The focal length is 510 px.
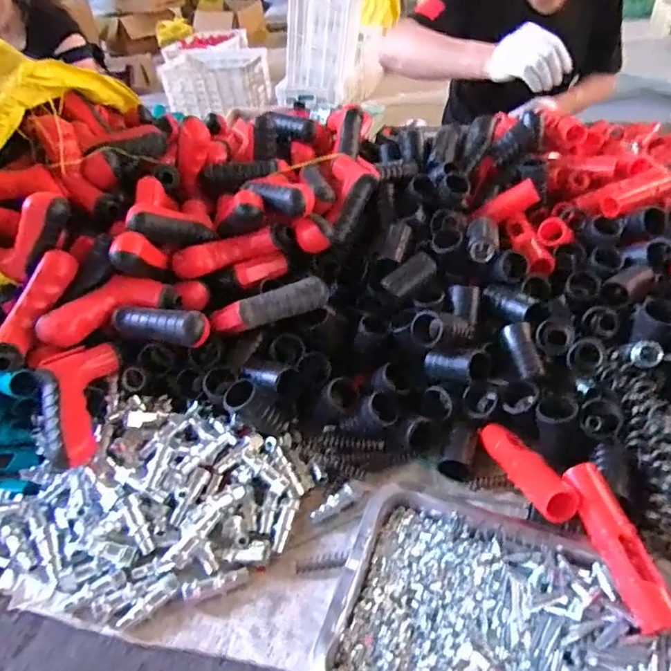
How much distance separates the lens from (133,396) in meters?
0.542

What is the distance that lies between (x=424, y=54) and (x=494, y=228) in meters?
0.687

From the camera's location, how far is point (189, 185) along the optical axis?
27.58 inches

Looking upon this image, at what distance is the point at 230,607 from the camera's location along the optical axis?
1.404ft

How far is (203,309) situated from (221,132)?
442 millimetres

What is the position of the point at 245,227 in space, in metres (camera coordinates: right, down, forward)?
(-0.107, -0.129, 0.608)

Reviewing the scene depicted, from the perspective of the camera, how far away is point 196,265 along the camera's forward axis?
0.596m

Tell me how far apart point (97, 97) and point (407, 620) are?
0.776m

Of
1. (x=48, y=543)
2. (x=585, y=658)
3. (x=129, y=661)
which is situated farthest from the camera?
(x=48, y=543)

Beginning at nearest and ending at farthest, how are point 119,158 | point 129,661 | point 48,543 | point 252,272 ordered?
point 129,661, point 48,543, point 252,272, point 119,158

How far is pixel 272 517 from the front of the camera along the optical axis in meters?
0.473

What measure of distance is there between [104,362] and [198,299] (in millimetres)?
121

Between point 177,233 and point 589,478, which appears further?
point 177,233

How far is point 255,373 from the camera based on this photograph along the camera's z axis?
0.522 m

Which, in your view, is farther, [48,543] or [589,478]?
[48,543]

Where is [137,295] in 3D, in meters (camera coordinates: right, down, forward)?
(-0.216, -0.044, 0.556)

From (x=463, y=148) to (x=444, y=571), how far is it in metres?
0.551

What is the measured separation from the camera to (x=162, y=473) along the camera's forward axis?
467mm

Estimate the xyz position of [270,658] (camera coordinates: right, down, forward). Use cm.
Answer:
(-5.0, 24.9, 39.3)

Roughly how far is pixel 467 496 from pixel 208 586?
0.247 m

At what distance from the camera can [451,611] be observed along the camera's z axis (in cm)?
39.3

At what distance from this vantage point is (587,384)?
0.515 m

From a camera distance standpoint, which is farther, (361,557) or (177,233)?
(177,233)
